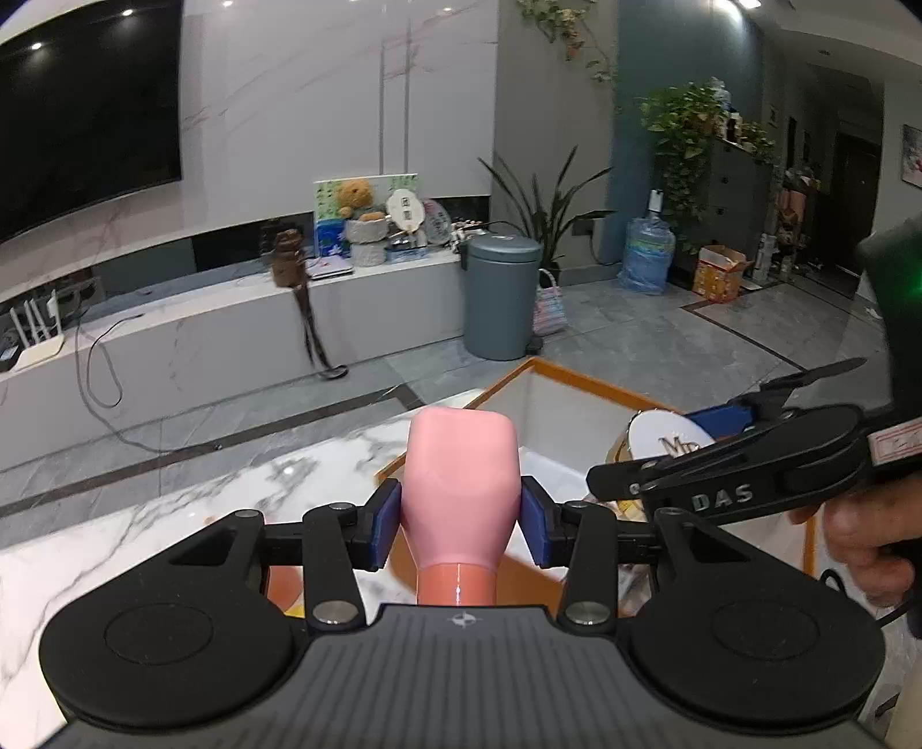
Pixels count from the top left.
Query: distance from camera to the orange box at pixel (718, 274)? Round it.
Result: Close to 7 feet.
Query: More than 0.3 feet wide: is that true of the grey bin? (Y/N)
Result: Y
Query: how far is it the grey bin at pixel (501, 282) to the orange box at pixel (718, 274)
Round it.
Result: 5 feet
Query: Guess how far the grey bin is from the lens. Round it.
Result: Roughly 4 feet.
